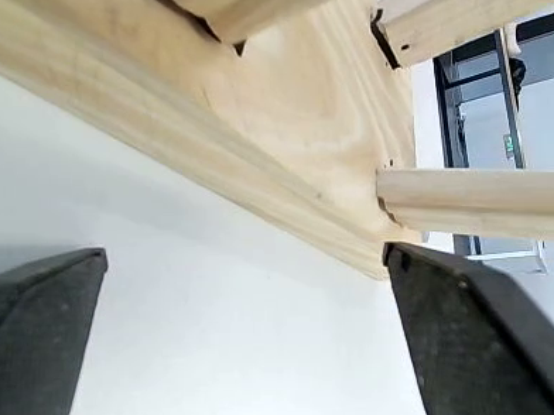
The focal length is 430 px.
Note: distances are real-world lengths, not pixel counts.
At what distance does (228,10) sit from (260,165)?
0.050 m

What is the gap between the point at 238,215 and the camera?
0.483 ft

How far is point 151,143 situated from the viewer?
112mm

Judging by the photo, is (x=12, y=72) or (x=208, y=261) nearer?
(x=12, y=72)

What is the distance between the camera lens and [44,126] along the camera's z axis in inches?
3.58

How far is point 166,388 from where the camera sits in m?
0.110

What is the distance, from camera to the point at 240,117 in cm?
12.2

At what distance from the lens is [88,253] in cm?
8.5

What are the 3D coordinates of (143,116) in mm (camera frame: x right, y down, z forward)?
(-33, -22, 103)

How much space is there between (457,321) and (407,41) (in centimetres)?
26.0

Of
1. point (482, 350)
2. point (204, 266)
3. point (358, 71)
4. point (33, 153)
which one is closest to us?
point (482, 350)

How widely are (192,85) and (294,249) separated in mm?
91

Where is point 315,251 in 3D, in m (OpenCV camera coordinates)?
(0.017, 0.020, 0.193)

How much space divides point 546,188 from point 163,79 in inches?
6.91

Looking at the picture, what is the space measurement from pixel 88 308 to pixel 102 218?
2.4 cm

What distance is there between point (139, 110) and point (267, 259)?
0.078 meters

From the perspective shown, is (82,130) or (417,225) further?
(417,225)

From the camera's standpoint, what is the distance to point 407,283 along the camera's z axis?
0.306ft

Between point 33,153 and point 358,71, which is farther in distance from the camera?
point 358,71

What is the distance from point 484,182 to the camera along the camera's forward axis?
0.206 m

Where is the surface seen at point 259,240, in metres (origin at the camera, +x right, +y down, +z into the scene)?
(-0.007, 0.012, 0.156)

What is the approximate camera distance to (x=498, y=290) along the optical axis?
69 mm

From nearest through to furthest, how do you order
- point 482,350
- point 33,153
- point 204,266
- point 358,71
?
point 482,350, point 33,153, point 204,266, point 358,71
